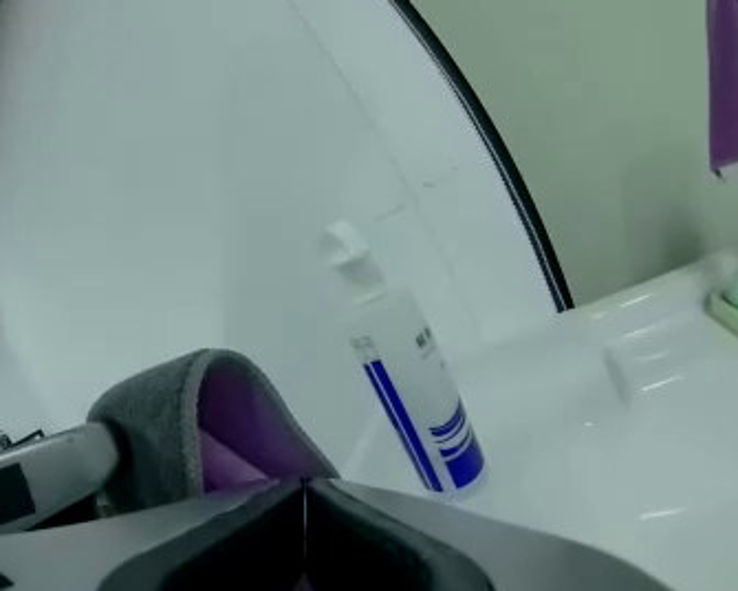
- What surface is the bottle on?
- It is on a glossy white surface that looks like a sink or basin.
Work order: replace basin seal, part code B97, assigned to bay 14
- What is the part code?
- Part code B97
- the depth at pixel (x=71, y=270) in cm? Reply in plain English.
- Approximately 77.8 centimetres.
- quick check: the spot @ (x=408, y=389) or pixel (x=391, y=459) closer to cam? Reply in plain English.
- Closer: the spot @ (x=408, y=389)
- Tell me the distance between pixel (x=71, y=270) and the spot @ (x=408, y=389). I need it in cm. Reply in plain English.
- My estimate is 109.1 centimetres.
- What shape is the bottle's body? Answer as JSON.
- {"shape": "cylindrical"}
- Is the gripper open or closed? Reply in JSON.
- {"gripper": "closed"}
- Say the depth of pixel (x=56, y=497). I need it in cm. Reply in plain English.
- Around 7.5 centimetres.
